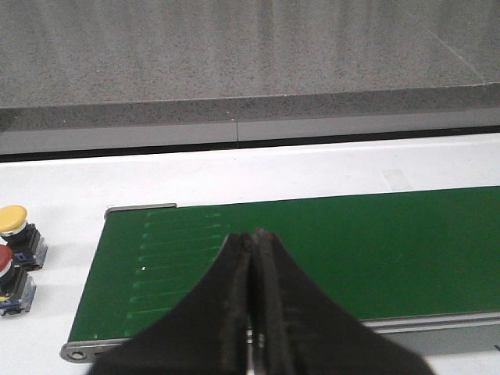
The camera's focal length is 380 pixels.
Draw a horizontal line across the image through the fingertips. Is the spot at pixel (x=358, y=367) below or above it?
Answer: below
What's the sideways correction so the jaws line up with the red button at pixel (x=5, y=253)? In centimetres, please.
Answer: 23.6 centimetres to the left
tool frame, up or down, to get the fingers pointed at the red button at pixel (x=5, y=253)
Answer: down
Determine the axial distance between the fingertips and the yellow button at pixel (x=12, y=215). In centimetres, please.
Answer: ~28.2 centimetres
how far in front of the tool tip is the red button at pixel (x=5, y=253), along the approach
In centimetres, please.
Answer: ~23.4 centimetres
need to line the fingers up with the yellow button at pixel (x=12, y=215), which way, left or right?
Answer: left
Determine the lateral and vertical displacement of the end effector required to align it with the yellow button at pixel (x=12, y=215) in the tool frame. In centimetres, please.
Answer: 25.2 centimetres to the left, 11.9 centimetres down
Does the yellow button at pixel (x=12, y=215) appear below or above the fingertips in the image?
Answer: above
